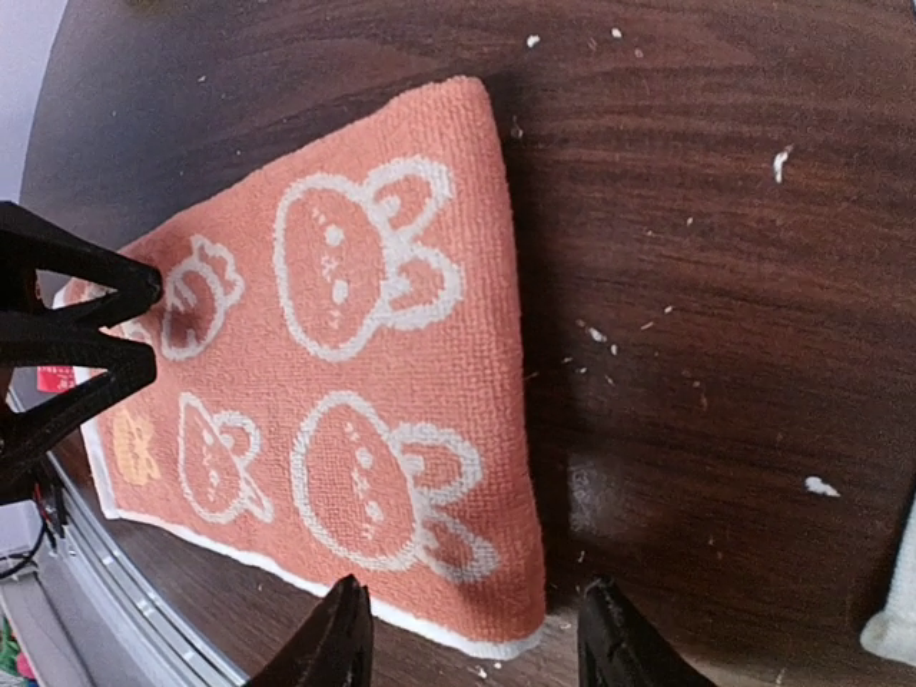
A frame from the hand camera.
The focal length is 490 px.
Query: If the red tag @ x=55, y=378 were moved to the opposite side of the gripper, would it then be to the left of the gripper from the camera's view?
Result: no
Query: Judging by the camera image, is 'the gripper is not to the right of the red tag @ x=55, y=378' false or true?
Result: false
